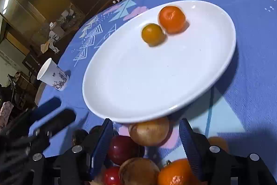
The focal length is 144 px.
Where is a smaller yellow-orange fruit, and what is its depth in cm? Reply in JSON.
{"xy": [153, 34], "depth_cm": 22.5}
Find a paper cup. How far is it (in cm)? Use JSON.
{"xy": [52, 76], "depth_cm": 33.2}
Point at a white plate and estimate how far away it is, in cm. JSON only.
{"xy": [127, 86], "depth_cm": 22.2}
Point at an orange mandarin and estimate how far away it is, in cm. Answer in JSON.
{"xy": [172, 19], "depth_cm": 21.0}
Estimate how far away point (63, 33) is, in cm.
115.4
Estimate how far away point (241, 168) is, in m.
0.059
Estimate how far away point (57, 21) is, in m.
1.348
